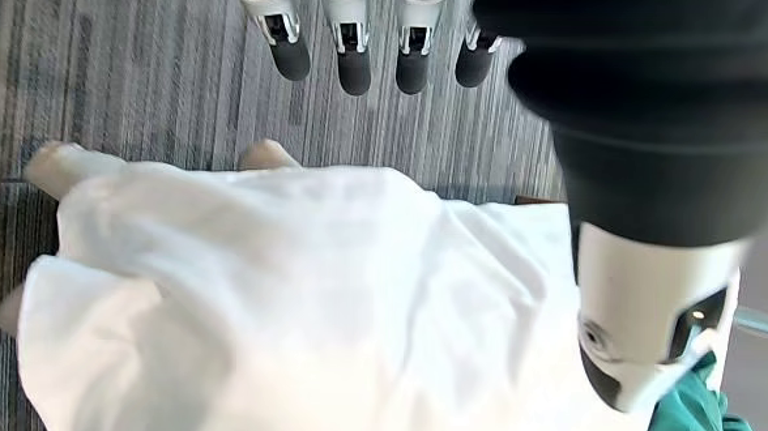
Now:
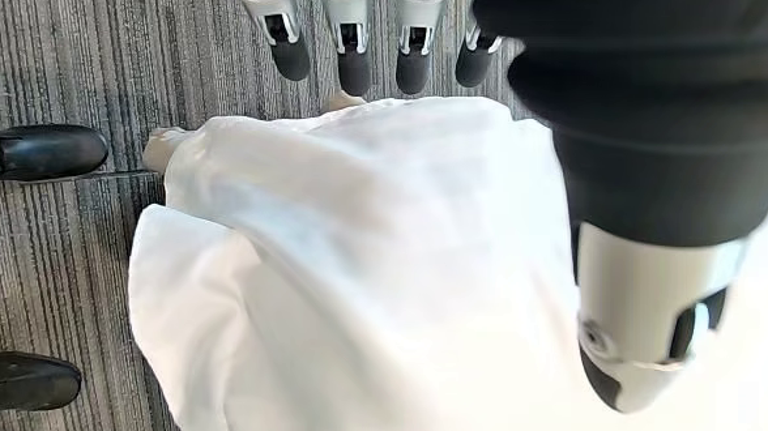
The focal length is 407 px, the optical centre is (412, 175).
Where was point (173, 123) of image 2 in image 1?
[64, 134]
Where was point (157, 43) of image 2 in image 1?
[64, 48]
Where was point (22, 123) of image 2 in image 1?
out of view
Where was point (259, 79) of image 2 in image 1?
[174, 102]
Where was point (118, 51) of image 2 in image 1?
[16, 49]
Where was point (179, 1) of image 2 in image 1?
[99, 11]
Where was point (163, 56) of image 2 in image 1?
[69, 63]
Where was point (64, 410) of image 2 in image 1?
out of view
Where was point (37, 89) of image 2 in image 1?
out of view
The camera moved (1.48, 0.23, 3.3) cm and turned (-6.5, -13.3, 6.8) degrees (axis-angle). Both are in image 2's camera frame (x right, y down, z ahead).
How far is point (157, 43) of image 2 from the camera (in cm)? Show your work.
Same point in image 1: (64, 48)
Lens distortion: small
Without the rotation = (64, 48) rotated by (6.5, 13.3, -6.8) degrees = (181, 52)
Shift in x = 181 - 157 = 24 px
Pixels from centre = 181 - 412 = -231 px
Depth = (focal length * move right - pixels from centre * move ahead) / shift = (407 * 1.48 - (-231) * 3.3) / 24 = (602.36 - (-762.3)) / 24 = 1364.66 / 24 = 56.9 cm
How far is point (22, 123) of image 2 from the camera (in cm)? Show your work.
Same point in image 1: out of view, so can't triangulate
Estimated depth: about 51.2 cm
